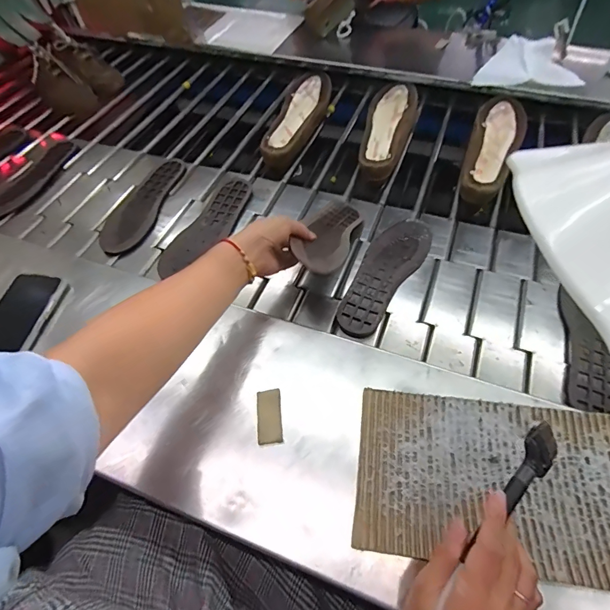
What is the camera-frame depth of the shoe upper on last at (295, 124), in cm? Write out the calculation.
Opposite edges: (323, 72), (272, 174)
True size across the line of sight ≈ 23.9 cm
Size in pixels = sqrt((323 - 272)^2 + (174 - 72)^2) = 114 px
Focal length ≈ 380 px
Distance from the camera = focal length * true size / size in pixels = 380 * 23.9 / 114 = 79.7 cm
